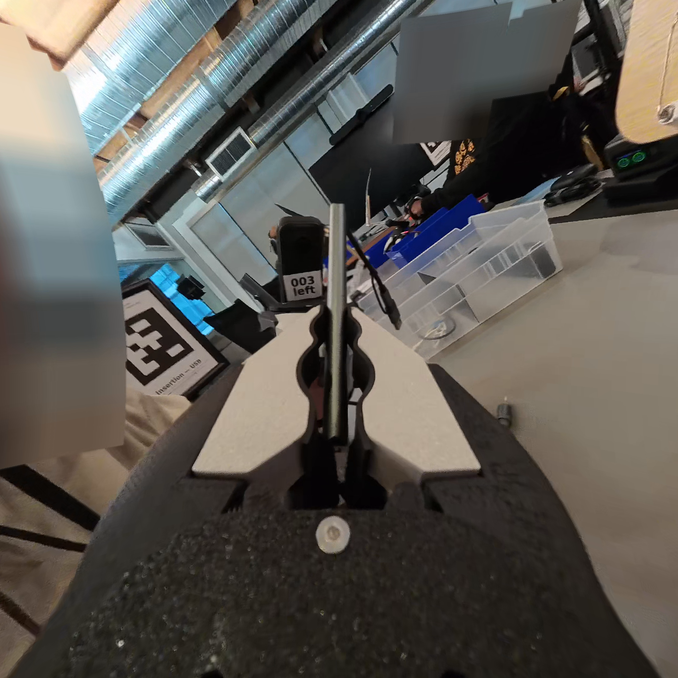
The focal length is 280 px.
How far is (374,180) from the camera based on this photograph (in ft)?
11.818

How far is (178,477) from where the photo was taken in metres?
0.062

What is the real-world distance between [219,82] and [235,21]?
35.73 inches

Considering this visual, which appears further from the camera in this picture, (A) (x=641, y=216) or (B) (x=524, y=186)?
(B) (x=524, y=186)

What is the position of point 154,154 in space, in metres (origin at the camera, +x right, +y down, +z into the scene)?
(-1.901, -1.894, 2.925)

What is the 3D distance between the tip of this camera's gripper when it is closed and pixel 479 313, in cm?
33.6

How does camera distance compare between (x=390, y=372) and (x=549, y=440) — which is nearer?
(x=390, y=372)

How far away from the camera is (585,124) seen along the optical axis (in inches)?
39.51

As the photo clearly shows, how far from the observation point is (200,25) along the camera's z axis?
2.196m

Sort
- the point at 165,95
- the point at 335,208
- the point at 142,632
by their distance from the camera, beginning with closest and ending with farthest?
the point at 142,632, the point at 335,208, the point at 165,95

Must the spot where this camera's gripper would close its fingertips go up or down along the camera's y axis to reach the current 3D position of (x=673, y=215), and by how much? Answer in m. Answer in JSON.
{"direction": "up", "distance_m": 0.133}

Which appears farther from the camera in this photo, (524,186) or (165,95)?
(165,95)

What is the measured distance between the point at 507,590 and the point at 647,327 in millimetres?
321

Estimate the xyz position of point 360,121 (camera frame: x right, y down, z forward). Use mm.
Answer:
(251, -2551, 3339)

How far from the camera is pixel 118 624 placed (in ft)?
0.132

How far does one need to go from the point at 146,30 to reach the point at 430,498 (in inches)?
129.43

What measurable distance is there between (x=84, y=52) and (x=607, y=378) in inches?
134.27

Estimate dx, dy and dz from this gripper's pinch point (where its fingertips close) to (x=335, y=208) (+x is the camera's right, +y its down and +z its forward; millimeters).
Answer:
(-1, -57, 5)

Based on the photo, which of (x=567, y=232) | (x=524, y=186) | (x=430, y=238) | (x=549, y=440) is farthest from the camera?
(x=524, y=186)

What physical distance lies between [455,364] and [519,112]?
1115 millimetres

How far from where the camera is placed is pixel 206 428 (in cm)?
7.3

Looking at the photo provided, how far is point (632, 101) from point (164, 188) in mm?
5580

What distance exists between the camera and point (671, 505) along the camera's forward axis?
0.155 m

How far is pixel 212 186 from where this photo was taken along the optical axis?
427.3 cm

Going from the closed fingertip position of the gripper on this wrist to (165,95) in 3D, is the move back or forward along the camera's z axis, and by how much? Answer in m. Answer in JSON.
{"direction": "forward", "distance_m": 3.055}

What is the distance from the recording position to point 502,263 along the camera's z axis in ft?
1.284

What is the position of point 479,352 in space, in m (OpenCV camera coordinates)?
(0.184, 0.018, 0.372)
